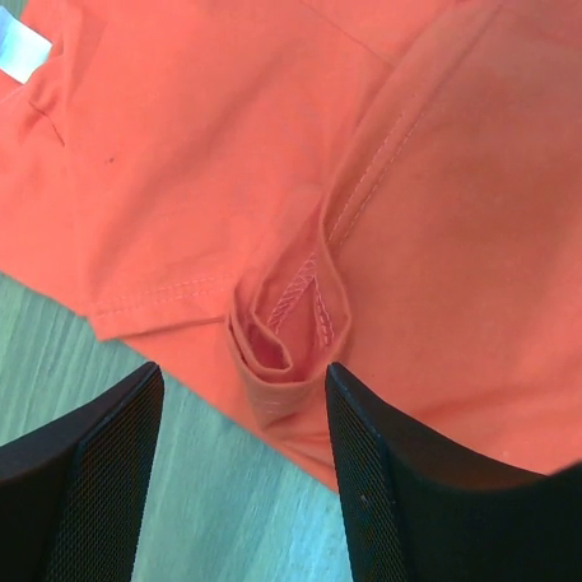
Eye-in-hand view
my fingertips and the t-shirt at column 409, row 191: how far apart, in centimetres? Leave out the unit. 9.6
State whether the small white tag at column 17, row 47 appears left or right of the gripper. left
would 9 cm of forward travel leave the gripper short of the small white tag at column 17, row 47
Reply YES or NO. YES.
